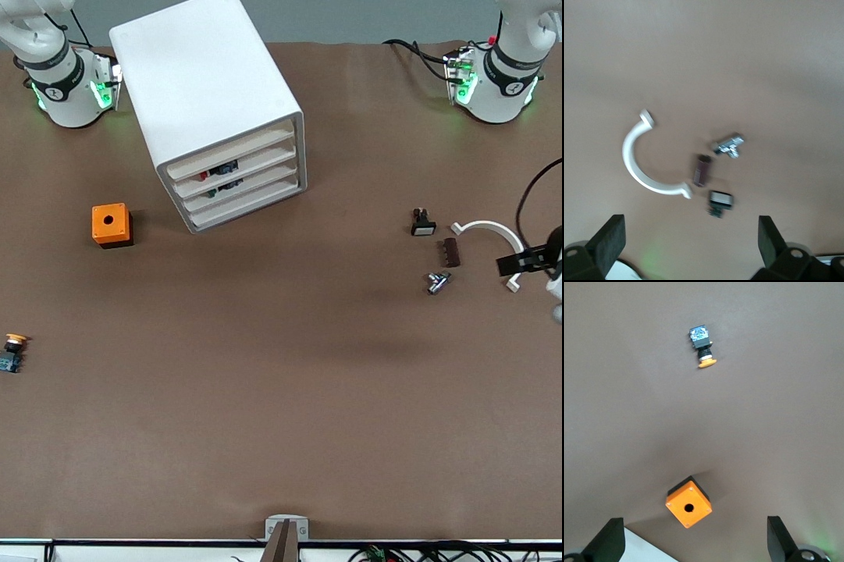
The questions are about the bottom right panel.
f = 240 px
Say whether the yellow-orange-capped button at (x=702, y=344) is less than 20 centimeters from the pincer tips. nope
